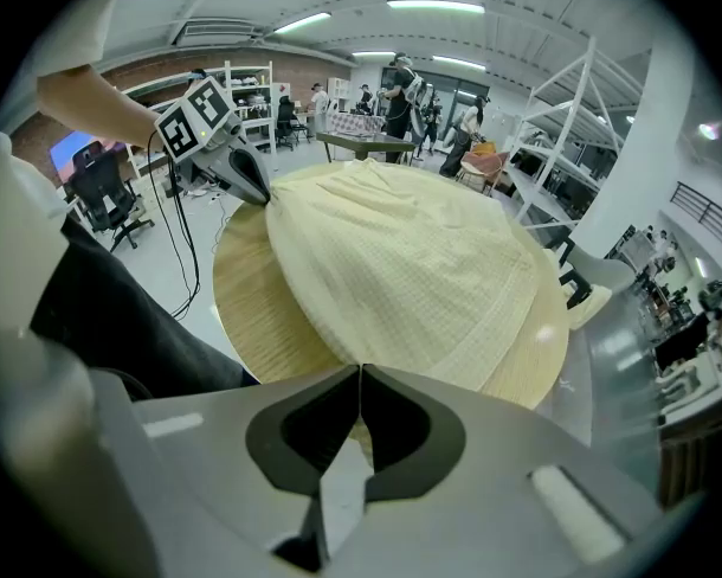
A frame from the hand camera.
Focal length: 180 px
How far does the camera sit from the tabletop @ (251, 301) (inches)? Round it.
It's roughly 6 in from the lens.

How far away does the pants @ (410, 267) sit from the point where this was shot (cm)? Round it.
The depth is 19 cm.

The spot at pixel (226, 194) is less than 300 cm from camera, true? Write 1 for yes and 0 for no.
1

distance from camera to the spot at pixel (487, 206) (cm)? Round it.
32 cm or so.

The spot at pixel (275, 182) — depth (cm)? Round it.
That's 29 cm.

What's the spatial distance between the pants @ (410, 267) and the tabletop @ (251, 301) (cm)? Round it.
The distance is about 16 cm.

